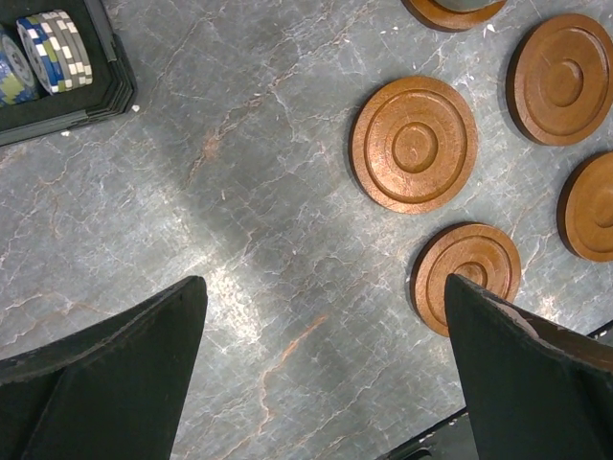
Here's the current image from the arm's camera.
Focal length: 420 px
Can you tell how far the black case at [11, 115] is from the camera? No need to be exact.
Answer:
I'd say 235 mm.
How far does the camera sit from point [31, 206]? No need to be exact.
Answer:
That's 294 mm.
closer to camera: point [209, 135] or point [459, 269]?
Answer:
It's point [209, 135].
